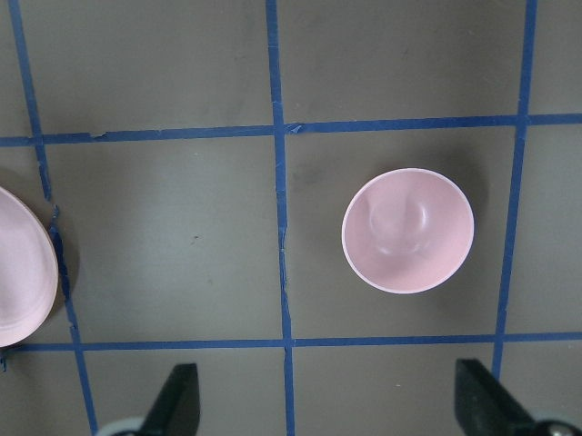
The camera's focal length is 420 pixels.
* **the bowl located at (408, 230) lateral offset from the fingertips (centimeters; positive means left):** -10.6
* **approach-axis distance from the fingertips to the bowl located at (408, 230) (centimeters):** 28.2
